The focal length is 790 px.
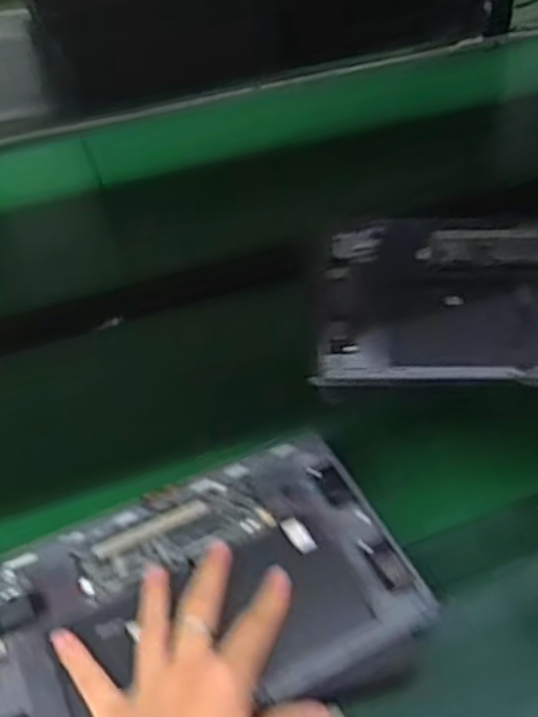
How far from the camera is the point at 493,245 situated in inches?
21.31

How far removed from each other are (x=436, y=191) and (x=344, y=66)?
0.19 metres

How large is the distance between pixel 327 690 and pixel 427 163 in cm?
70.7

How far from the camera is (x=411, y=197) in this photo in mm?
992

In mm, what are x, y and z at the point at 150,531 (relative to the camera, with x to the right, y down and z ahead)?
(-75, 112, 510)

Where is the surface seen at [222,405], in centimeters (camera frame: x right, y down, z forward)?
(-3.9, 4.3, 69.9)

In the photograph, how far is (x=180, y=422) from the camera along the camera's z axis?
702mm

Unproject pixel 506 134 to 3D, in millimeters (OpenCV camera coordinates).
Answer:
(290, -271, 951)

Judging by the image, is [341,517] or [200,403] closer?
[341,517]

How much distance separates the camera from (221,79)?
93.7 centimetres

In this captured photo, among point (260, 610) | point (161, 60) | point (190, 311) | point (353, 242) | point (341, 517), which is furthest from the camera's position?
point (161, 60)

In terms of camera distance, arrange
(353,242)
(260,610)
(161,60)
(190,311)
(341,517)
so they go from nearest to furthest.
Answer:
(260,610)
(341,517)
(353,242)
(190,311)
(161,60)

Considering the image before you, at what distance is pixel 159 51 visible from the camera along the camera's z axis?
91.8 centimetres

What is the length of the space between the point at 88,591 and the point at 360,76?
0.70 metres

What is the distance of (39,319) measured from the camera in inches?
27.56

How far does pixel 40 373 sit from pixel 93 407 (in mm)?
52

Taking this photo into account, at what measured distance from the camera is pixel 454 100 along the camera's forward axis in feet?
3.10

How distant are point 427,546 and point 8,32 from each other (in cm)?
91.4

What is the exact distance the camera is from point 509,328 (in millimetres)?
502

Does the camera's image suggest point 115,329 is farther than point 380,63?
No

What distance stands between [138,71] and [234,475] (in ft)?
1.88

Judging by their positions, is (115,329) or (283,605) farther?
(115,329)

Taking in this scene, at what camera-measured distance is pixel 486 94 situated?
3.058 ft
